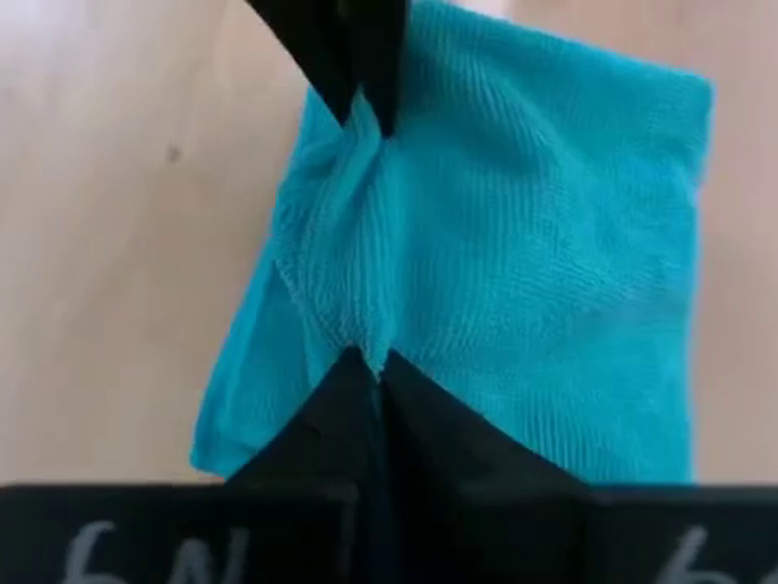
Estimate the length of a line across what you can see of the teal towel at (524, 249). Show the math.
Physical span ≈ 12.2 cm
Edges: (271, 236), (695, 258)
Span in the image = sqrt((695 - 271)^2 + (258 - 236)^2) = 425 px
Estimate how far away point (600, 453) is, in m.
0.136
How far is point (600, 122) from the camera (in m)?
0.154
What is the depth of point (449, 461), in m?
0.063
